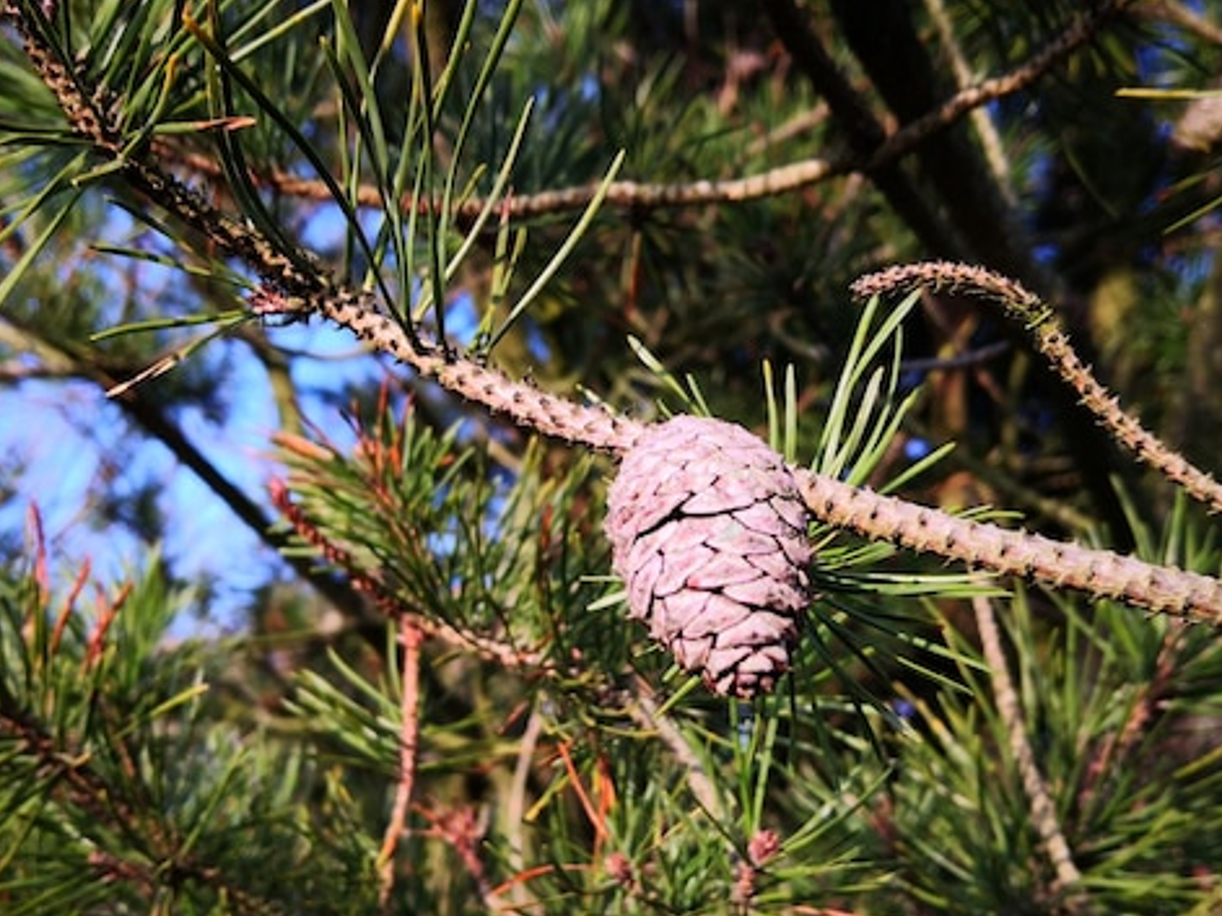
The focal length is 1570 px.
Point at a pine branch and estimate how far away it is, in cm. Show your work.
Location: (564, 193)
Endpoints: (180, 167), (849, 172)
Span in the image = √((849 − 180)² + (172 − 167)²) = 669 px
True span ≈ 16.7 cm
Distance from the camera = focal length × true span ÷ span in the image = 1570 × 16.7 ÷ 669 = 39.2 cm
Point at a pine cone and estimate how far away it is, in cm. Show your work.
Location: (712, 551)
Endpoints: (675, 419), (756, 694)
Span in the image = √((756 − 675)² + (694 − 419)²) = 287 px
True span ≈ 4.3 cm
Distance from the camera = focal length × true span ÷ span in the image = 1570 × 4.3 ÷ 287 = 23.5 cm
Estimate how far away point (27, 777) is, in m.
0.350
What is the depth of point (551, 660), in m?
0.361
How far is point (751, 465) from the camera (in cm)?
23.7
